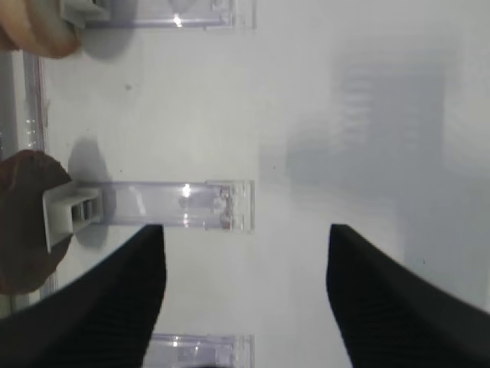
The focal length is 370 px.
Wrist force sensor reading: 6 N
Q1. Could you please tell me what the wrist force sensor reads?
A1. The wrist force sensor reads 6 N.

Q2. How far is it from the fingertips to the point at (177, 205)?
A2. 18.1cm

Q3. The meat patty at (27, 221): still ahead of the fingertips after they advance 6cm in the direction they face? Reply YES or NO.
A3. YES

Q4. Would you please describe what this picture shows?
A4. The picture looks down on a pale surface with clear plastic strips, a rounded brown item and part of a tan item with small white pieces attached at the left, and two dark, blurry gripper fingers at the bottom.

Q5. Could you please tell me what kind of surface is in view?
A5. It is a smooth, pale whitish-grey surface.

